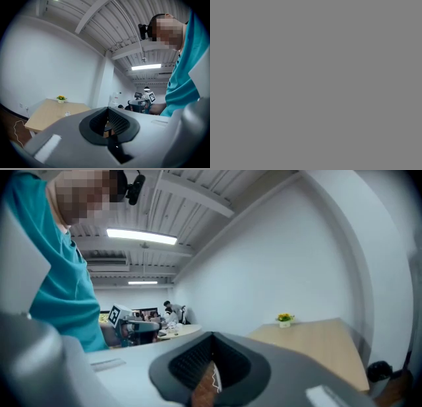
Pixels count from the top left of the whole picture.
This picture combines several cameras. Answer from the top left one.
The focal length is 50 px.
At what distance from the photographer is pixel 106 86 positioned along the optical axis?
1650 mm

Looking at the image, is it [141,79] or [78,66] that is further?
[141,79]

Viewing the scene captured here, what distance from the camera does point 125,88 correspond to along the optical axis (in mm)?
3381

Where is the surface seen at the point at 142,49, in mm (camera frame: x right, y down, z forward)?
(1120, -1019, 1086)

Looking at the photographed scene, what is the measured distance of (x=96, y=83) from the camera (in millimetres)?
1656

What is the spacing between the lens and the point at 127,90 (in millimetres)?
3543

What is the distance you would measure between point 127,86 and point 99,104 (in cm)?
283.1

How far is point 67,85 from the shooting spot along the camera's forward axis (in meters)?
1.050

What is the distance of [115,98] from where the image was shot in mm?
1859

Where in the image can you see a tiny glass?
[67, 114]

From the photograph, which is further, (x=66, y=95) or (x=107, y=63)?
(x=107, y=63)

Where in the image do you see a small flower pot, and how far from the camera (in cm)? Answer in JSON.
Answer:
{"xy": [61, 98], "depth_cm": 79.0}

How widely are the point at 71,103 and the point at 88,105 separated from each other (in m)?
0.504

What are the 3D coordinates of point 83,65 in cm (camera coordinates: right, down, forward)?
(-63.8, -52.9, 132.6)

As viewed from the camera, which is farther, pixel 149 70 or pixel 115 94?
pixel 149 70

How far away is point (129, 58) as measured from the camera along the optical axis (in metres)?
2.039

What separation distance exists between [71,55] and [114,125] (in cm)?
158.8

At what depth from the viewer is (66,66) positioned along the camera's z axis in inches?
40.16

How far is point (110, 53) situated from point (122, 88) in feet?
7.046
